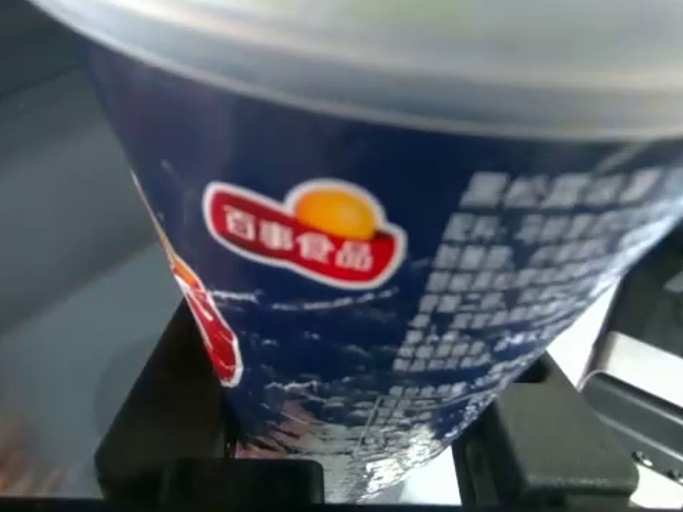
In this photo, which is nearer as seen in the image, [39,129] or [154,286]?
[154,286]

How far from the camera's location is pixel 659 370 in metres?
0.38

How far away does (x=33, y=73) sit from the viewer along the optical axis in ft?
1.06

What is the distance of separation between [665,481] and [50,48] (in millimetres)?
534

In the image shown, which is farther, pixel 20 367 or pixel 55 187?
pixel 55 187

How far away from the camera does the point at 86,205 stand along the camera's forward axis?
31.2 cm

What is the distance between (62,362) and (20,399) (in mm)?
26

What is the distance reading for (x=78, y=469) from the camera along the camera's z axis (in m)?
0.21

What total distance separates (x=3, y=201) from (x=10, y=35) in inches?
4.45

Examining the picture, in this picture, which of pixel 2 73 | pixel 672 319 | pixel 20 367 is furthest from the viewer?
pixel 672 319

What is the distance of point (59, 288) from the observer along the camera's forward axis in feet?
0.88

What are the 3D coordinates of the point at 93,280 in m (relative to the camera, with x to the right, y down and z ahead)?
(-0.153, 0.015, 0.276)

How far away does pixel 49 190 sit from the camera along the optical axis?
315 millimetres

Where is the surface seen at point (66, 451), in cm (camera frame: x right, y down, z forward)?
(-13.4, 9.6, 21.5)

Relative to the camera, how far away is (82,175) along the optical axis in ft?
1.08

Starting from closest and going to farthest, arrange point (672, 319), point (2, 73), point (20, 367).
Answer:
point (20, 367), point (2, 73), point (672, 319)

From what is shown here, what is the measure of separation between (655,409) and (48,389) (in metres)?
0.41

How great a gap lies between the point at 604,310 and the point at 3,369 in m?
0.45

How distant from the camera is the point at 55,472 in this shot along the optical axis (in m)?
0.21

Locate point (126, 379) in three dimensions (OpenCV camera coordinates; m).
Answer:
(-0.116, 0.067, 0.243)

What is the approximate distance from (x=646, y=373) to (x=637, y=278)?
9.7 cm

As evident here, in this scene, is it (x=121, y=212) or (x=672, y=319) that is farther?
(x=672, y=319)

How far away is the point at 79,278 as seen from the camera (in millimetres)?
275
